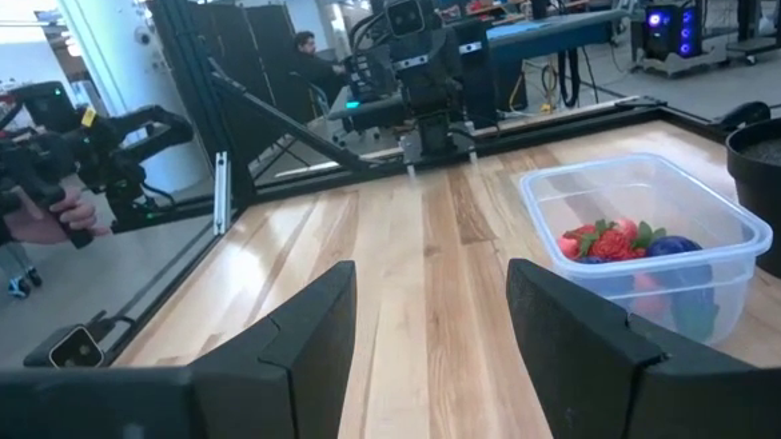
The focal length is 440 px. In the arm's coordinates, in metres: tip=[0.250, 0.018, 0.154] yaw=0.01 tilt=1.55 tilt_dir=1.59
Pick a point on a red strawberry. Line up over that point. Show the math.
Red strawberry: at (610, 247)
Spot straight below the gripper: below the image
Offset right in the image ≈ 0.137 m
Offset up in the image ≈ 0.203 m
Image right, in the arm's axes = (cos(yaw), sin(yaw)) = (cos(0.01), sin(0.01)) = (1.000, 0.010)
Image up, in the arm's axes = (-sin(yaw), cos(yaw)) = (-0.010, 1.000)
Move = offset right × image right + offset up × image up = 0.137 × (1.000, 0.010) + 0.203 × (-0.010, 1.000) = (0.135, 0.204) m
Goal = tip + move = (0.250, 0.018) + (0.135, 0.204) = (0.385, 0.222) m
Length of the move = √(0.135² + 0.204²) = 0.245 m
Lined up to begin with (within 0.02 m)? 0.245 ≥ 0.02, so no
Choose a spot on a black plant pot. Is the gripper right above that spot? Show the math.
Black plant pot: at (777, 184)
Spot straight below the gripper: below the image
Offset right in the image ≈ 0.239 m
Offset up in the image ≈ 0.182 m
Image right, in the arm's axes = (cos(yaw), sin(yaw)) = (cos(0.01), sin(0.01)) = (1.000, 0.010)
Image up, in the arm's axes = (-sin(yaw), cos(yaw)) = (-0.010, 1.000)
Move = offset right × image right + offset up × image up = 0.239 × (1.000, 0.010) + 0.182 × (-0.010, 1.000) = (0.237, 0.184) m
Goal = tip + move = (0.250, 0.018) + (0.237, 0.184) = (0.487, 0.202) m
Length of the move = √(0.237² + 0.184²) = 0.300 m
Lined up (within 0.02 m)? 0.300 ≥ 0.02, so no
